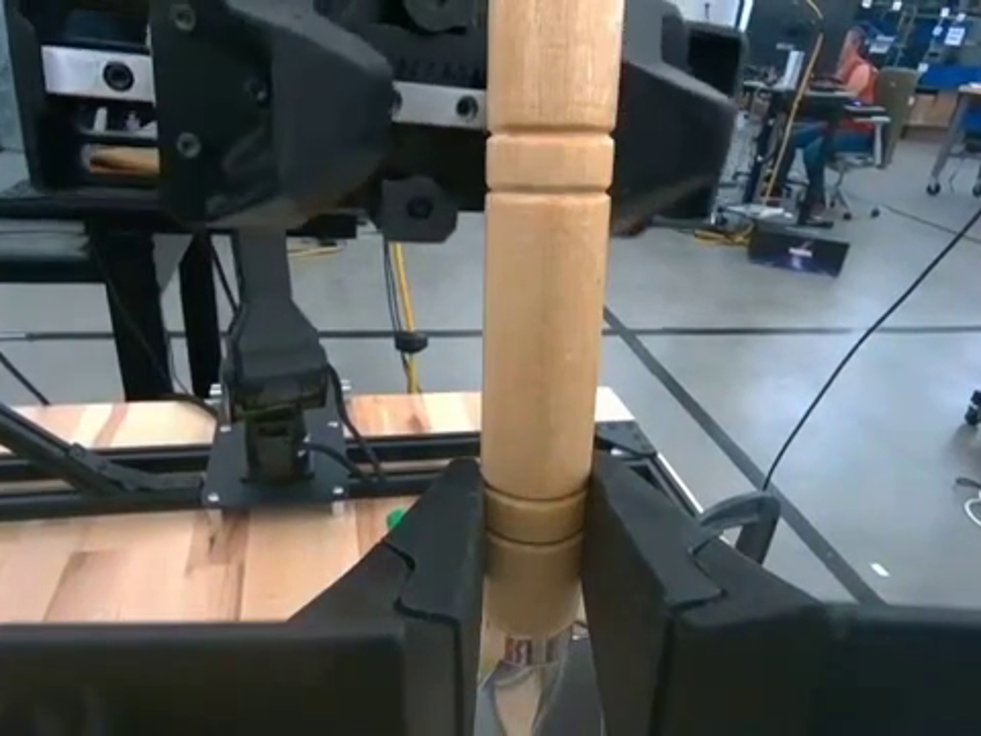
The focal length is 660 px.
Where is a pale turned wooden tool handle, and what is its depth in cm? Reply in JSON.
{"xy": [554, 37], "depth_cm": 7.9}
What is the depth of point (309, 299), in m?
3.147
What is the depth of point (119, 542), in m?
0.547
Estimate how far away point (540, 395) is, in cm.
9.1
